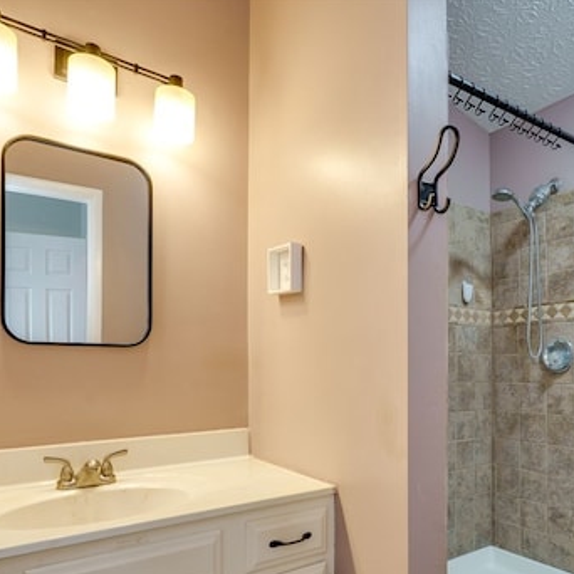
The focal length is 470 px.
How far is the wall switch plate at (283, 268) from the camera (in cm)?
148.3
